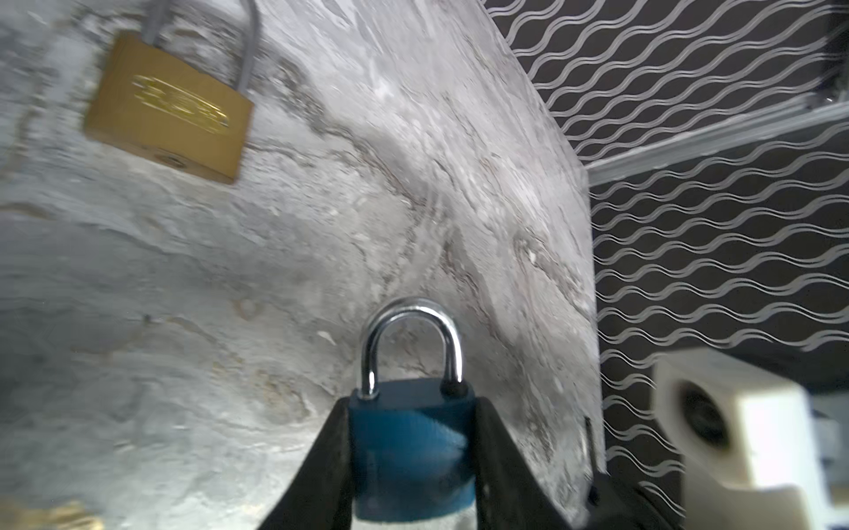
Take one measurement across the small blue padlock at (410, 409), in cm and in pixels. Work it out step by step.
True size ≈ 3.5 cm
Opposite edges: (349, 409), (474, 409)
Size in the image = 474 - 349 = 125 px
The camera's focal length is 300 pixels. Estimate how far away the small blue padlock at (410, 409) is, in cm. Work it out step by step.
Depth = focal length * true size / size in the image = 300 * 3.5 / 125 = 8.4 cm
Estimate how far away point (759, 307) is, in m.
0.487
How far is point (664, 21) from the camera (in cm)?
45.8
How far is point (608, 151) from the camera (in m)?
0.695
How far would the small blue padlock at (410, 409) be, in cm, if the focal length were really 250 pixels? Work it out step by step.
Depth = focal length * true size / size in the image = 250 * 3.5 / 125 = 7.0 cm
